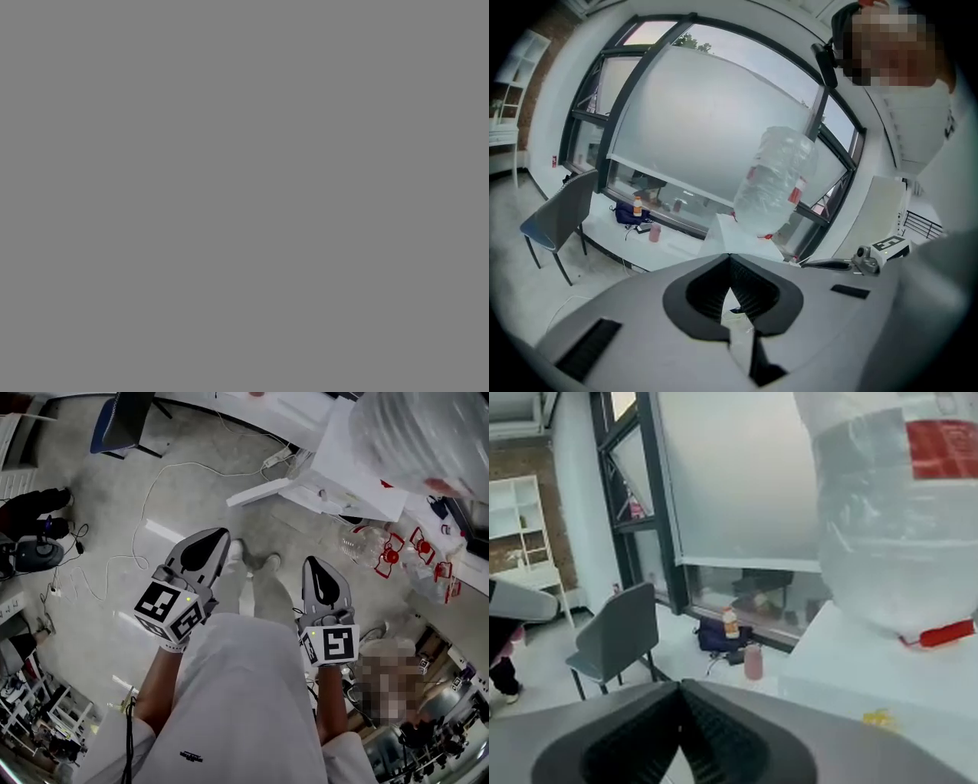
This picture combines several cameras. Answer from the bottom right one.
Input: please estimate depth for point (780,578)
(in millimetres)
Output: Roughly 1173 mm.
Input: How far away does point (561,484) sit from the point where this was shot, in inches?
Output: Roughly 86.6 in.
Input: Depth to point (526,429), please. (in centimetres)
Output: Roughly 174.7 cm.
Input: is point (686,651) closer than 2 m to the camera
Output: Yes.
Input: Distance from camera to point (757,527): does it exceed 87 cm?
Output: Yes.
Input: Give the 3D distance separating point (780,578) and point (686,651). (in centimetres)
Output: Roughly 60.7 cm.
